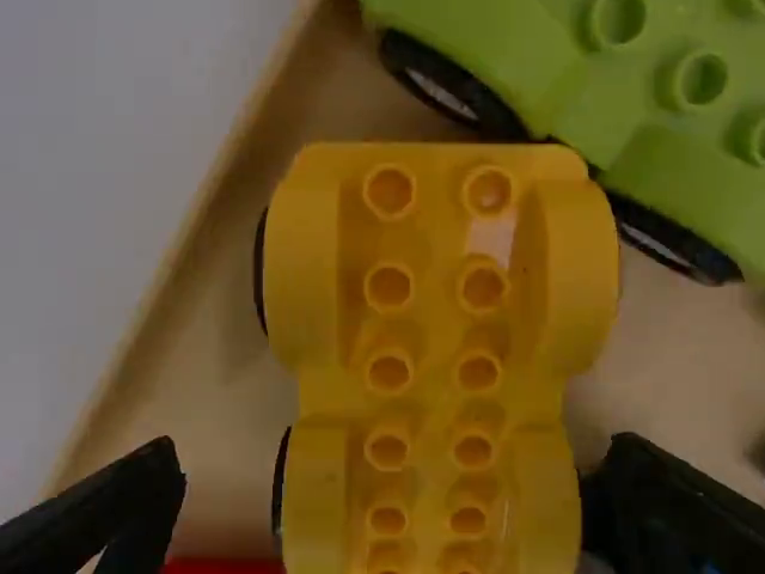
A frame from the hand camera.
Query: From the fingertips, how far forward (along the gripper axis) is the tray at [195, 377]? Tell me briefly.
Result: Something like 1.9 centimetres.
Query: What lateral and vertical jog brings the TCP onto the line toward the tray at [195, 377]? Answer in a sentence.
Result: It needs 4.7 centimetres to the left and 0.7 centimetres up.
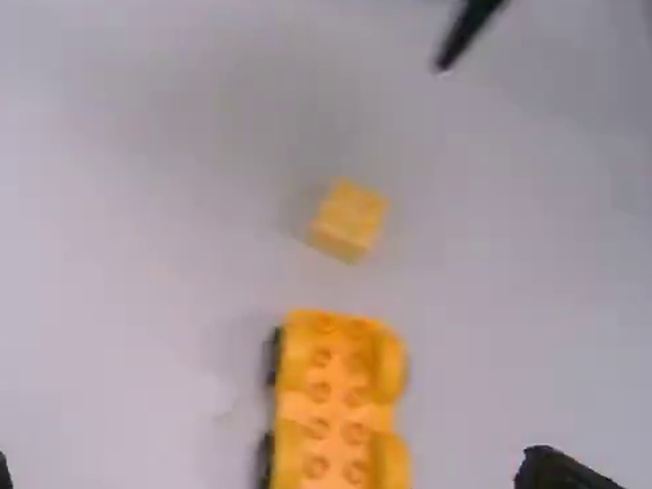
Query: From the fingertips, how far forward (along the gripper axis) is the smaller at [348, 223]? Tell me briefly.
Result: Something like 19.5 centimetres.
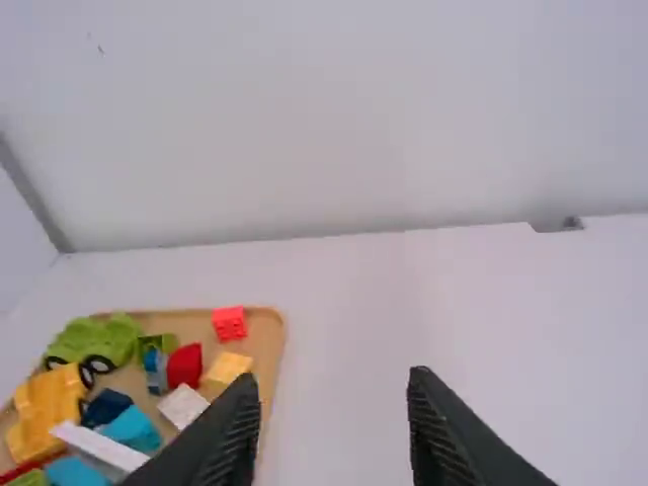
Query: From the fingertips, how far forward (along the gripper axis) is the tray at [264, 341]? Tell me briefly.
Result: Something like 26.8 centimetres.
